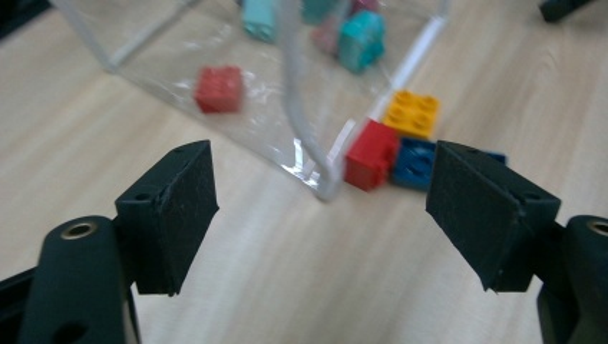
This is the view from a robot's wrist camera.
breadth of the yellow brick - 3.0 centimeters
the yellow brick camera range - 20.5 centimeters
